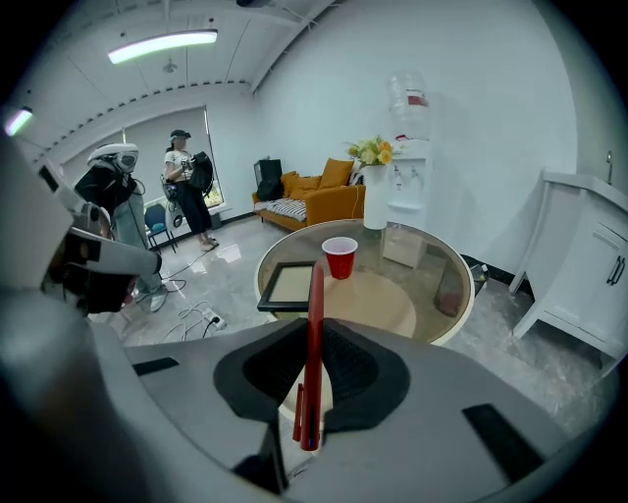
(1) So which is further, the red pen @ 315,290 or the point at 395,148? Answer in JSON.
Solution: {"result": "point at 395,148"}
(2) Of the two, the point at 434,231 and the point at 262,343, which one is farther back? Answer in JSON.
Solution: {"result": "point at 434,231"}
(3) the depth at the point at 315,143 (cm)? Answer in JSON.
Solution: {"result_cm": 162.5}
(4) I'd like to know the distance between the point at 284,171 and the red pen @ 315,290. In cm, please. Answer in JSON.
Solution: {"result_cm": 275.3}
